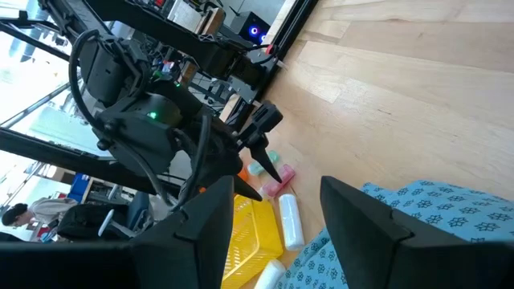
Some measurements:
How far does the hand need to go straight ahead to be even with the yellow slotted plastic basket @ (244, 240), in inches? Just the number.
10.7

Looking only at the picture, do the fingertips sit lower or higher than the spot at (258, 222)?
higher

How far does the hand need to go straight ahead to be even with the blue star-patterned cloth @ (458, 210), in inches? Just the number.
1.6

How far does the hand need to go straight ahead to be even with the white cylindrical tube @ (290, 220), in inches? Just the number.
8.2

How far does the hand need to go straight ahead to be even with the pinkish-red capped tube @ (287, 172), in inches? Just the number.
11.3

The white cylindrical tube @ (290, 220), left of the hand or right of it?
right

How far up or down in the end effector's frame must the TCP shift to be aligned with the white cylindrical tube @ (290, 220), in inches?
6.9 down

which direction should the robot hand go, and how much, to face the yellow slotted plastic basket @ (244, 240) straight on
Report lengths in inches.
1.2 left, 10.4 down

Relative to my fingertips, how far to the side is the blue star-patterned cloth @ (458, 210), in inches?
4.5 right

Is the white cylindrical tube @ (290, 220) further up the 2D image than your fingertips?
no

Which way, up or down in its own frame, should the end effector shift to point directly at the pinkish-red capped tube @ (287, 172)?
down

